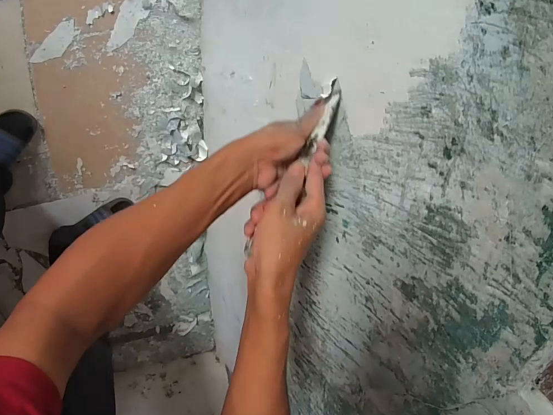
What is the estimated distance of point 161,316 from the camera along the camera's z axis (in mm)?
1174

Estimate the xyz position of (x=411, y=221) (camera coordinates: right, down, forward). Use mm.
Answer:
(132, 13, 318)

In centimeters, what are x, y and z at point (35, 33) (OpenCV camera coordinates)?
(-50.1, -38.3, 53.5)

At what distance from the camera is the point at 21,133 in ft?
2.01

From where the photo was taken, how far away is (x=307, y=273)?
1.724 feet

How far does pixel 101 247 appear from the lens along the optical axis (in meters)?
0.23

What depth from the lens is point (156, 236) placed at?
10.30 inches

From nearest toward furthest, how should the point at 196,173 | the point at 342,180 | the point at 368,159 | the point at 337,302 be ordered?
the point at 196,173, the point at 368,159, the point at 342,180, the point at 337,302

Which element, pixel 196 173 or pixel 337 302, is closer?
pixel 196 173

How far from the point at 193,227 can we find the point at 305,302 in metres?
0.31

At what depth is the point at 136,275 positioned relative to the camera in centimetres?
25.2

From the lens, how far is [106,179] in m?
0.81

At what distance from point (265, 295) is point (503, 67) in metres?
0.27

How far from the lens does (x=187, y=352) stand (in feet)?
4.28

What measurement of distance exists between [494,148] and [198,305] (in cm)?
118.1

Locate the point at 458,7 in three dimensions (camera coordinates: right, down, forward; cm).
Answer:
(15.0, -15.1, 20.9)

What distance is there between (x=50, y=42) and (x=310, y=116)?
1.977 ft

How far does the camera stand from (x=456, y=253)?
272mm

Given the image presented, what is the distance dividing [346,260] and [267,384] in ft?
0.62

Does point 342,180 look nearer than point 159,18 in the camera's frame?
Yes

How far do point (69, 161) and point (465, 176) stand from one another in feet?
2.72

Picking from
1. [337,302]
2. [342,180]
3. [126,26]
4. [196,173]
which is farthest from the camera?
[126,26]
